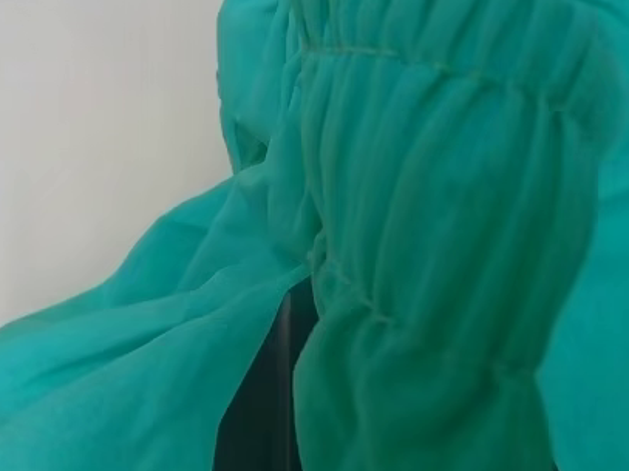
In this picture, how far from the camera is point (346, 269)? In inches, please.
2.7 in
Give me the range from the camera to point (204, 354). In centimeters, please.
9.7 cm
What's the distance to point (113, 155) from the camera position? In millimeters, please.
234 mm
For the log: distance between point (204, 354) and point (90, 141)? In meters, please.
0.169 m
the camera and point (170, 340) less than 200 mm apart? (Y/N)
Y
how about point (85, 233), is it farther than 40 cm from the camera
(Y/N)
N
